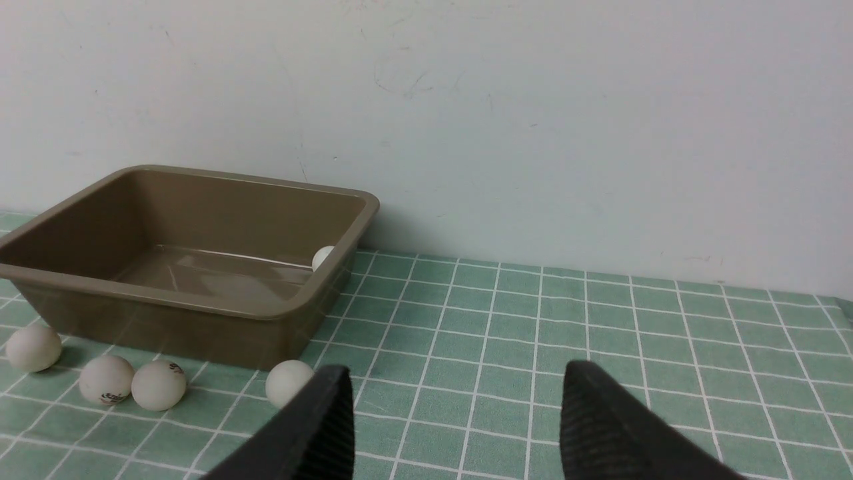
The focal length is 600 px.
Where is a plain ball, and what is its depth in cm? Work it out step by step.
Pixel: (34, 345)
Edge pixels: (23, 328), (44, 368)
Span in pixels = √((44 - 23)² + (368 - 328)²) = 45 px
True span ≈ 3.9 cm
Depth = focal length × true span / span in pixels = 600 × 3.9 / 45 = 52.0 cm
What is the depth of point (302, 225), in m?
0.67
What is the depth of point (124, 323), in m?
0.53
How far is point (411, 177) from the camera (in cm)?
66.3
